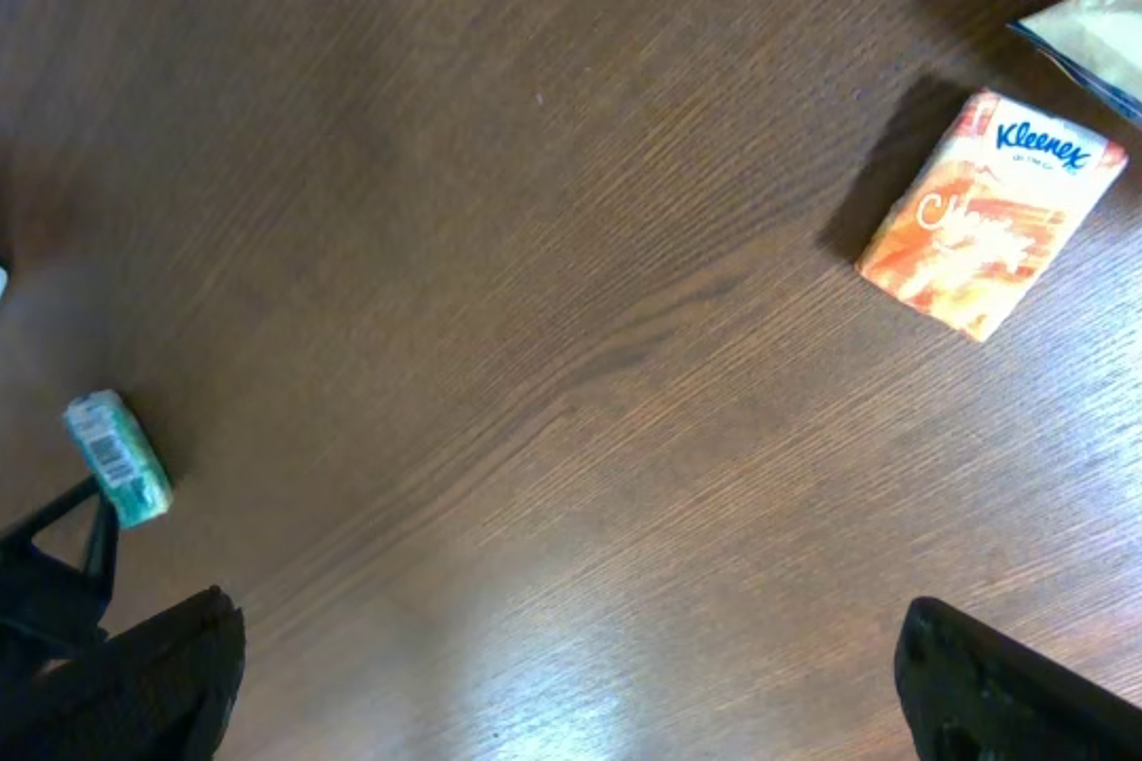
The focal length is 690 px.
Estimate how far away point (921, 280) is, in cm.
25.3
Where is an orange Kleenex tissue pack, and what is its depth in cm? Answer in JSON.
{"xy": [1022, 170], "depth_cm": 23.2}
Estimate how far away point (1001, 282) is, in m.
0.244
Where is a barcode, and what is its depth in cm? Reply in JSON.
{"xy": [115, 466], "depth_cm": 39.7}
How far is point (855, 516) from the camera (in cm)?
31.7
